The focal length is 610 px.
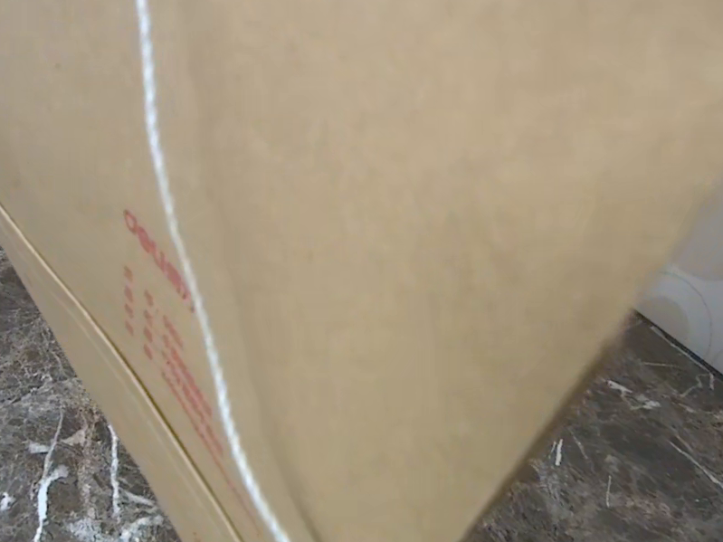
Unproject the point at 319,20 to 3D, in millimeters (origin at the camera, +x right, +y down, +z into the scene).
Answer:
(-4, -21, 56)

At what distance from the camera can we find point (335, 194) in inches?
2.44

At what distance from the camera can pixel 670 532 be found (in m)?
0.386

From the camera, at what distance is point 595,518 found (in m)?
0.393

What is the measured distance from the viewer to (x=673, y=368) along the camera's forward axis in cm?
52.7

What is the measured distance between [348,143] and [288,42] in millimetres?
11

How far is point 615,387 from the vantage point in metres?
0.501

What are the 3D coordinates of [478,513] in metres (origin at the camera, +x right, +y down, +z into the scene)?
(0.012, 0.023, 0.060)

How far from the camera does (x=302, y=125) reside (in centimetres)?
6.3

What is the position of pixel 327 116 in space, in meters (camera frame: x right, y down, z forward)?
(-0.003, -0.014, 0.059)

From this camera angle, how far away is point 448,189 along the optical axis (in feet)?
0.164

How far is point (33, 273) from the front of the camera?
17.6 centimetres

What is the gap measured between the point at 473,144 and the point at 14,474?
17.47 inches

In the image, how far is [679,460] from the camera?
439mm
